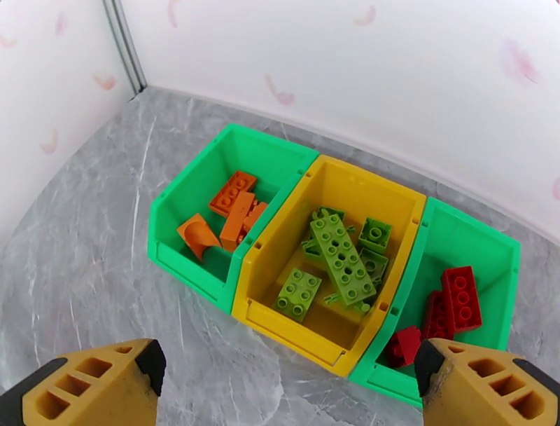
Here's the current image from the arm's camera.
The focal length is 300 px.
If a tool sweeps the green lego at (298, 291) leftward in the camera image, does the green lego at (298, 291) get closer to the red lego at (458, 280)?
no
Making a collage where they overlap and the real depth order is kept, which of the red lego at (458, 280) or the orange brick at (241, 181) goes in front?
the red lego
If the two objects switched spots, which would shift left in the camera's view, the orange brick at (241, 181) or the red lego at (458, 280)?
the red lego
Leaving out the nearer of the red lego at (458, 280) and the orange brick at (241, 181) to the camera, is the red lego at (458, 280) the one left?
no
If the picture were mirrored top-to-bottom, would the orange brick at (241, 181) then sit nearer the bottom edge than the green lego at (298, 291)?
yes
